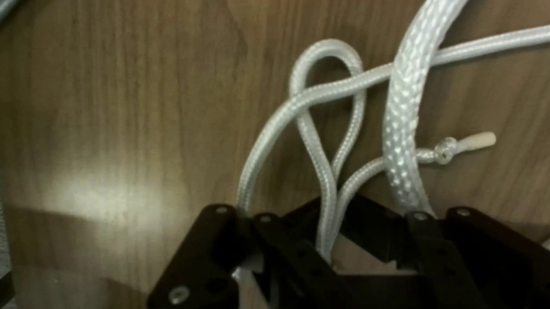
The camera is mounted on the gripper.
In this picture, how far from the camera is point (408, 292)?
Point (408, 292) sits 8.6 cm from the camera.
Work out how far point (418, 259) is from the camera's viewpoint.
The distance from the camera to point (418, 259) comes out to 9.5 cm.
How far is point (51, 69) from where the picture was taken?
From where the picture was taken, point (51, 69) is about 14.2 cm away.
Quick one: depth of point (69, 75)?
In camera coordinates, point (69, 75) has a depth of 14.4 cm.
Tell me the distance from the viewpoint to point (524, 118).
The distance from the camera to point (524, 118) is 15.0 cm.
